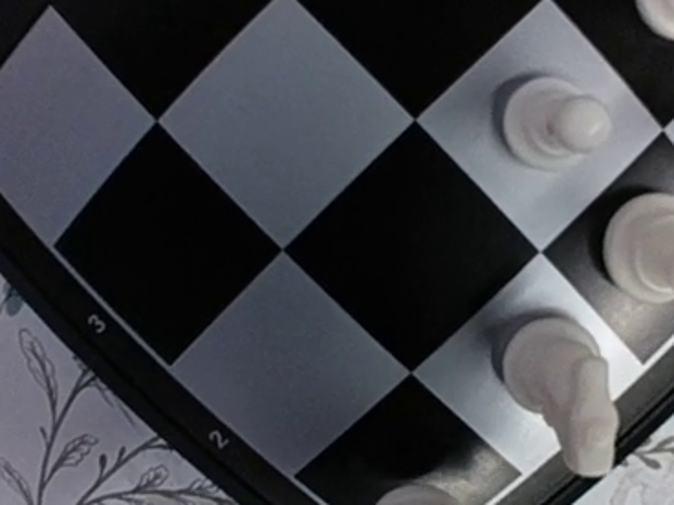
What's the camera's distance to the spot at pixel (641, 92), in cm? 9.7 cm.
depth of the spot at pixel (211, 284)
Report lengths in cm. 11.0 cm.
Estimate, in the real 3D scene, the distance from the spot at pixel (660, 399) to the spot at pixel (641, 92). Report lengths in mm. 60 mm.
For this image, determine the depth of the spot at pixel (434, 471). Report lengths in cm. 11.4 cm.
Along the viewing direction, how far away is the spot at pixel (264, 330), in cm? 11.1 cm.
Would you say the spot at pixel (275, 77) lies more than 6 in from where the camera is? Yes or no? No.
